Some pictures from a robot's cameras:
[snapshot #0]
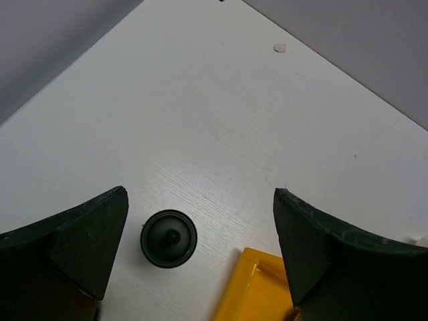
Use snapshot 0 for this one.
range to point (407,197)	500 mm.
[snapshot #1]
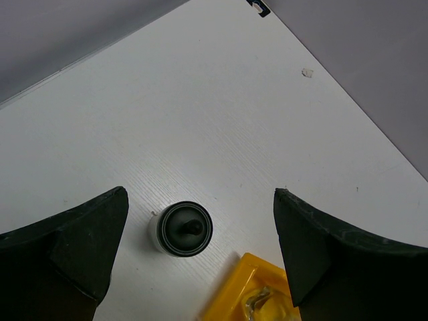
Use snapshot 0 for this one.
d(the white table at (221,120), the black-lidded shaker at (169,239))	248 mm.
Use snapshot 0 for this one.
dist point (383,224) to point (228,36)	461 mm.
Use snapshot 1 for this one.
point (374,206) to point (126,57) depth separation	89 mm.
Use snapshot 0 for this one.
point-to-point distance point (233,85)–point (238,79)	16 mm.
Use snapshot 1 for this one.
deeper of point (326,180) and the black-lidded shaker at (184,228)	Point (326,180).
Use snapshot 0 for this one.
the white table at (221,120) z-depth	460 mm.
